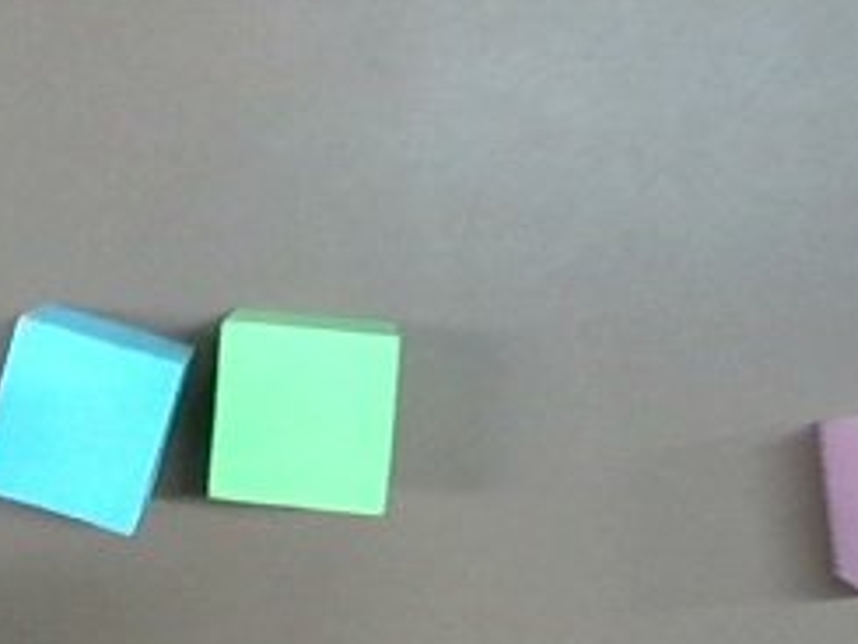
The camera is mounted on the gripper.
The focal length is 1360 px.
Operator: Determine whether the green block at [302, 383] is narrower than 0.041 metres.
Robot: No
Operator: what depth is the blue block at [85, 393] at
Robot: Approx. 0.453 metres
